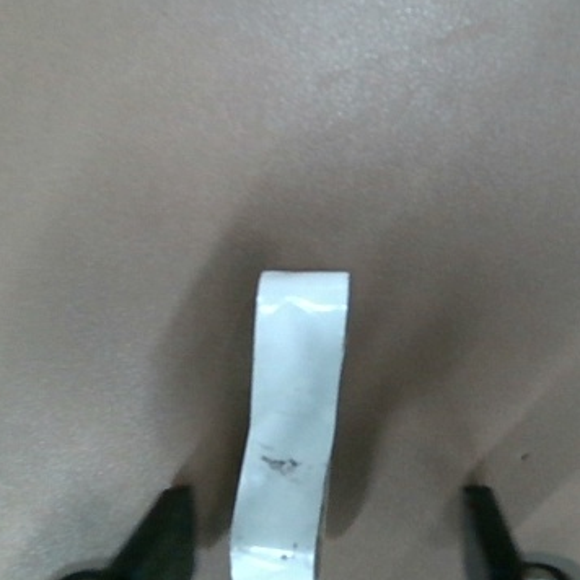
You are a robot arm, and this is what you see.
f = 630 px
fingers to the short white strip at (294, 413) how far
Approx. 0.046 metres
